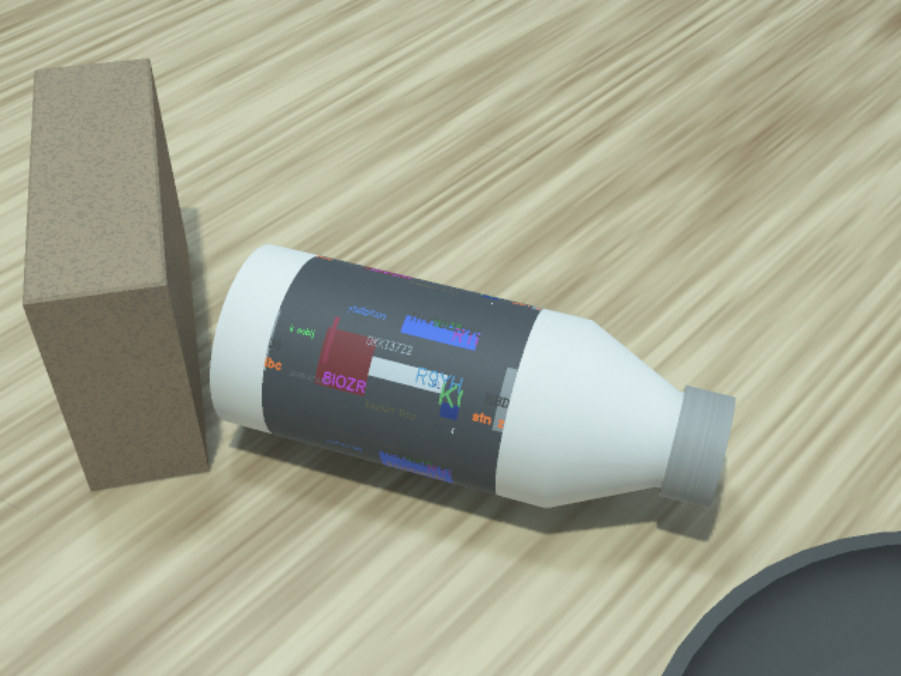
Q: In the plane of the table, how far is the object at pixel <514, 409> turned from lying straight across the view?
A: 18°.
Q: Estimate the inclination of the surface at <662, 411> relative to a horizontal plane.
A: 29°.
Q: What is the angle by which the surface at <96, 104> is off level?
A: 0°.
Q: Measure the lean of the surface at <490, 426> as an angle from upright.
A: 33°.
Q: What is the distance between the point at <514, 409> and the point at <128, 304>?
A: 9.6 cm.
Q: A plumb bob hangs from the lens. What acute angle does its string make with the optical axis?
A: 43°.
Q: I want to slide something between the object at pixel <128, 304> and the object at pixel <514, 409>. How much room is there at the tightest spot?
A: 0.4 cm.
